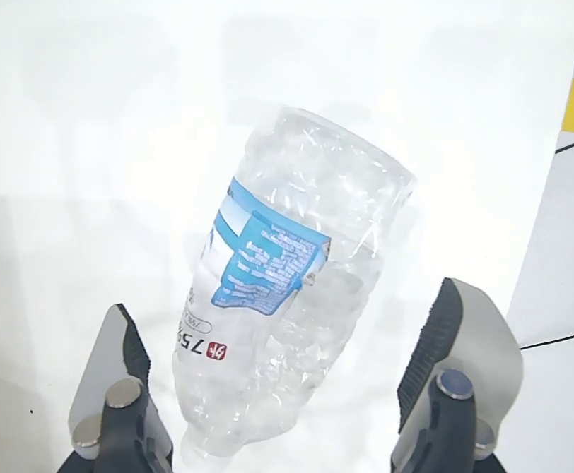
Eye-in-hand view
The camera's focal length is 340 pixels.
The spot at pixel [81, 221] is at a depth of 18.1 cm.
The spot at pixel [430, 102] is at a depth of 15.0 cm.
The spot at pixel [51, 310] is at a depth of 19.6 cm.
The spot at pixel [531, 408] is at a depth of 74.8 cm.
